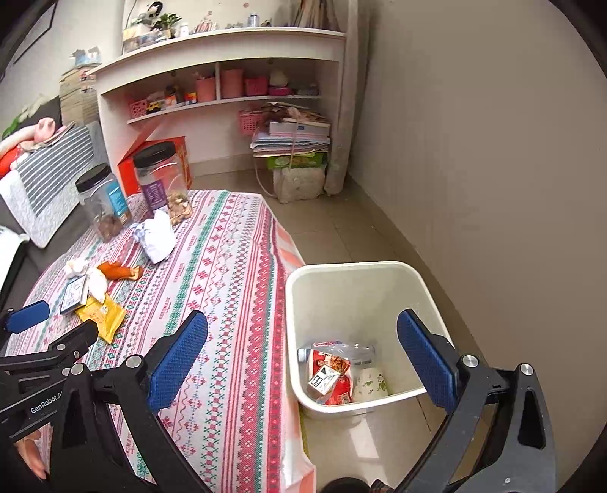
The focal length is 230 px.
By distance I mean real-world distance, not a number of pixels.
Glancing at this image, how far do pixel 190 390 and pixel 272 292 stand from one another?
0.179 m

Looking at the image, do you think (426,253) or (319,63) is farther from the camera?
(319,63)

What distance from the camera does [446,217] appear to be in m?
0.534

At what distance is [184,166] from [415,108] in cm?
108.8

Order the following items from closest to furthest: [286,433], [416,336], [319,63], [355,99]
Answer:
[416,336], [286,433], [355,99], [319,63]

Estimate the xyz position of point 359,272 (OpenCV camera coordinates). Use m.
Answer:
(0.093, 0.042, 0.382)

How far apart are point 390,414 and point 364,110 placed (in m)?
1.051

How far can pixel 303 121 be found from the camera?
84.5 centimetres

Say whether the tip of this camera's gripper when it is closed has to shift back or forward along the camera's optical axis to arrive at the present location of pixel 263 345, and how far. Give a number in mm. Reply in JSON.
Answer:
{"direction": "forward", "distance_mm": 135}

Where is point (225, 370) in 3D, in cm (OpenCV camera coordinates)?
(-9.3, 14.5, 23.7)

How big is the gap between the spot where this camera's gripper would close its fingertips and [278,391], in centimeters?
16.0

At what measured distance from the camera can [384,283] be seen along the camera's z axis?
0.402 metres

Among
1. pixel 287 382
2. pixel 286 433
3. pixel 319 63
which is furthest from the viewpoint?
pixel 319 63

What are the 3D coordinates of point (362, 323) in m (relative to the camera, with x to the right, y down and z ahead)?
(0.125, 0.162, 0.469)

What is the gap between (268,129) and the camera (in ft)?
2.894

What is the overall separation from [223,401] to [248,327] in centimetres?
10.4

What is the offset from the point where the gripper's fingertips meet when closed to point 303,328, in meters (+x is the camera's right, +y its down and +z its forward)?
(-0.002, 0.127, 0.323)

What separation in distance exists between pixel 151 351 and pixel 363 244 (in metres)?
0.808

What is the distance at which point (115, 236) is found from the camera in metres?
0.408

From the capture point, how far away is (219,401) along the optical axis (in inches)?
8.16

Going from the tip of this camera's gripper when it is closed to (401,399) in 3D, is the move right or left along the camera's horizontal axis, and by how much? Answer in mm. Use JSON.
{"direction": "right", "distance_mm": 110}

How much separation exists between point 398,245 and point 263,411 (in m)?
0.697

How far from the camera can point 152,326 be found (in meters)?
0.266

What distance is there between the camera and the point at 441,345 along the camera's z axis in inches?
2.87

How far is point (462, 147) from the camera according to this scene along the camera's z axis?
434 mm

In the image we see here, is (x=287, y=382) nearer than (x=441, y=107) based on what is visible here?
Yes

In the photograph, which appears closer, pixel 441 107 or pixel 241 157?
pixel 441 107
